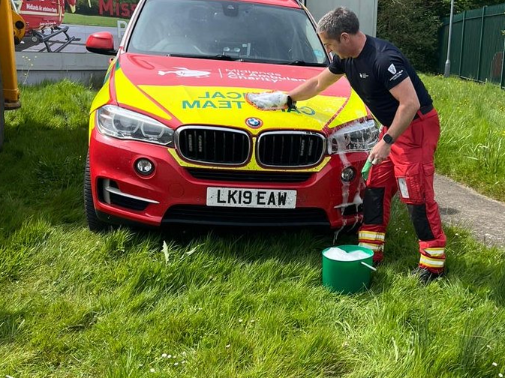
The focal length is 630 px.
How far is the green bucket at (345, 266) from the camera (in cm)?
379.9
